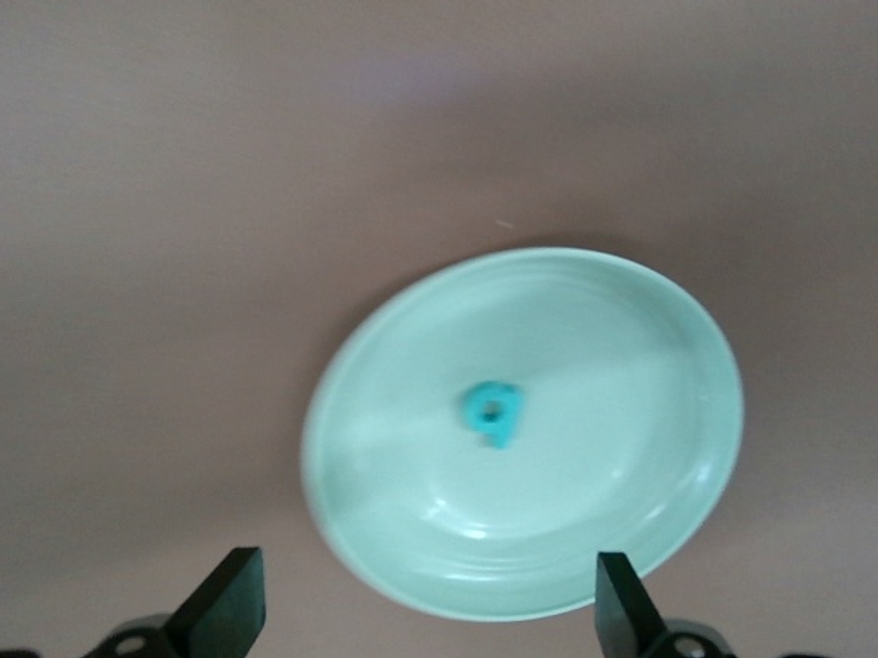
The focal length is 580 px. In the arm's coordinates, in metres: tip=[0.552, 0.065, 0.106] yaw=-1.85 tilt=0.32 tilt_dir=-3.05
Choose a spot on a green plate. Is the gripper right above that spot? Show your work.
Green plate: pixel (646, 487)
Spot straight below the gripper: (418, 394)
Gap right in the image: about 0.114 m
Gap up in the image: about -0.062 m
Image right, in the arm's axes = (cos(yaw), sin(yaw)) = (cos(-1.85), sin(-1.85)) = (-0.276, -0.961)
Image up, in the arm's axes = (-sin(yaw), cos(yaw)) = (0.961, -0.276)
Move = gap right * image right + gap up * image up = 0.114 * (-0.276, -0.961) + (-0.062) * (0.961, -0.276) = (-0.091, -0.092) m
New position = tip + move = (0.552, 0.065) + (-0.091, -0.092) = (0.461, -0.027) m
Length of the move = sqrt((-0.091)^2 + (-0.092)^2) = 0.129 m
Lined up (within 0.02 m)? 0.129 >= 0.02, so no
